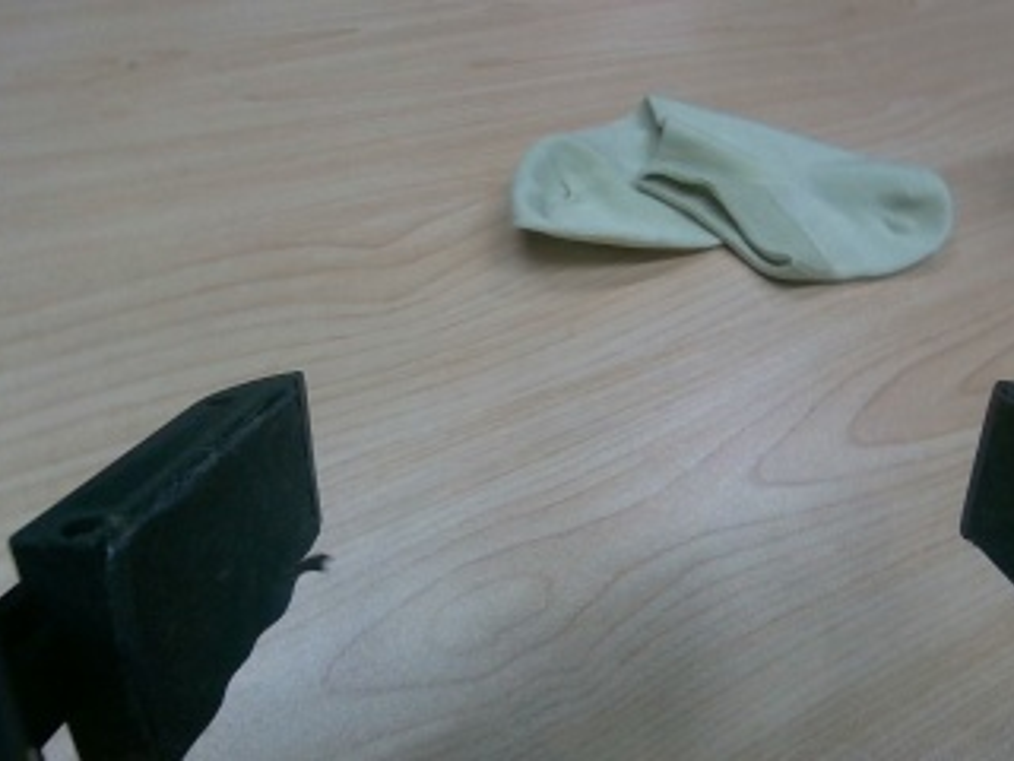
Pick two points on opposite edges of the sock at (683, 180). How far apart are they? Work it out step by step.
Real span ~ 13.1 cm
Endpoints: (534, 152), (948, 231)
Span in the image = sqrt((948 - 534)**2 + (231 - 152)**2) = 421 px
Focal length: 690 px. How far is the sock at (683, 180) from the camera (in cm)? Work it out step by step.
Distance from the camera = focal length * real span / span in the image = 690 * 13.1 / 421 = 21.5 cm
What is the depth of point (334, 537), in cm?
14.0
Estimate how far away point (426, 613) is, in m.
0.130
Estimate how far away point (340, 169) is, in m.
0.233
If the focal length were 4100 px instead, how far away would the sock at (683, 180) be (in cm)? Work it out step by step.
Distance from the camera = focal length * real span / span in the image = 4100 * 13.1 / 421 = 127.6 cm
